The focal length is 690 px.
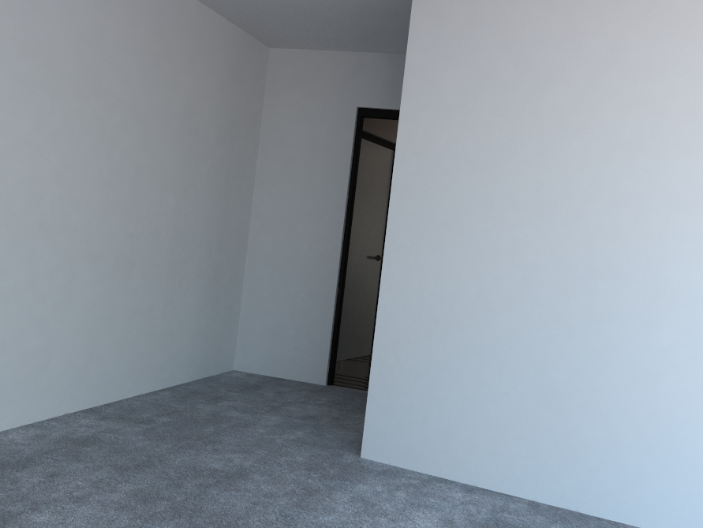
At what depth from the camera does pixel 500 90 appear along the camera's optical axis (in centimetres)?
326

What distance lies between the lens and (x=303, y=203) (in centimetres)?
534

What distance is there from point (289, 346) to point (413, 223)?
2209 mm

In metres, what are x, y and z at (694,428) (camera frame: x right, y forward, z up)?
(1.45, 2.79, -0.70)

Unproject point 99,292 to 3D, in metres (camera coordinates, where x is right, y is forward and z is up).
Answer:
(-1.38, 4.06, -0.16)

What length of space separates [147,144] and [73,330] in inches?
45.3

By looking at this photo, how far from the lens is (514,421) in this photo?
10.4ft

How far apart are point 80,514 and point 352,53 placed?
3.69 metres

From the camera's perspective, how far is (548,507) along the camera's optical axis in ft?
10.00

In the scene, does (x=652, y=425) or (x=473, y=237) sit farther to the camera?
(x=473, y=237)

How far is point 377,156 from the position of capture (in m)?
6.57

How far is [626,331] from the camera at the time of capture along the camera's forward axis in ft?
9.63

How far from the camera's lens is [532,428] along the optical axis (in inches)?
123

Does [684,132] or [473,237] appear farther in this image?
[473,237]

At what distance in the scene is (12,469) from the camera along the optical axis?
10.0 feet

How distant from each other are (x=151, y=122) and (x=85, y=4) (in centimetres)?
77

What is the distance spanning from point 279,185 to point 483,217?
8.07 ft

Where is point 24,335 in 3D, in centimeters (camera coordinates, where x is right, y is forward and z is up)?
(-158, 362, -35)

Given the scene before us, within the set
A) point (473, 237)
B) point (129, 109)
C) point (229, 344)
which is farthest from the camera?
point (229, 344)

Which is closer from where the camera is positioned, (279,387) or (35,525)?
(35,525)

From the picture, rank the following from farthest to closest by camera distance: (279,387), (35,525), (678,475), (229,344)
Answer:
1. (229,344)
2. (279,387)
3. (678,475)
4. (35,525)

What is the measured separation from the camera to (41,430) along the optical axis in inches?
142

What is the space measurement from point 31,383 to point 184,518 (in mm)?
1444
